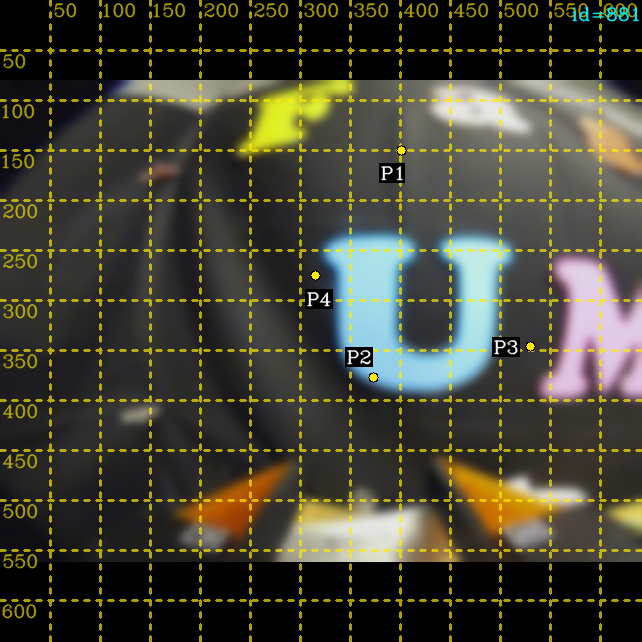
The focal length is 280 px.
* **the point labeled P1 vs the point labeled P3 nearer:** the point labeled P3
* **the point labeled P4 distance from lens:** 0.49m
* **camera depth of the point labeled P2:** 0.46m
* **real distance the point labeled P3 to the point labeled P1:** 0.47m
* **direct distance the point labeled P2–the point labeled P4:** 0.23m
